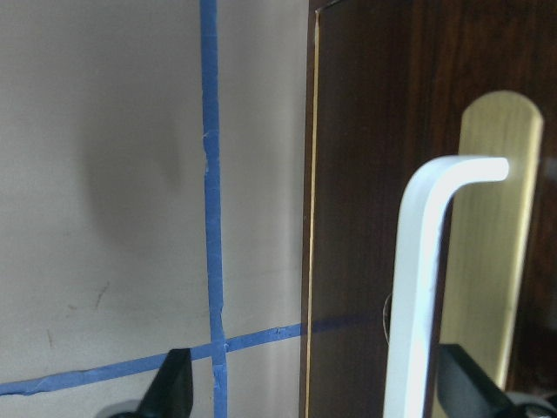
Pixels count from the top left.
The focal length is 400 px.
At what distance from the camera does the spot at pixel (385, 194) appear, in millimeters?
It's roughly 198 mm from the lens.
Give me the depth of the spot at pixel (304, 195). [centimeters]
About 28.2 cm.
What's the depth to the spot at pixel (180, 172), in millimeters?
248 mm from the camera.
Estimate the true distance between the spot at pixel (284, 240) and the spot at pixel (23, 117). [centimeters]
I'd say 17.1 cm.
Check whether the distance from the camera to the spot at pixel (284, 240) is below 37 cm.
yes
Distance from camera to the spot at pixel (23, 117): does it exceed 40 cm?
no
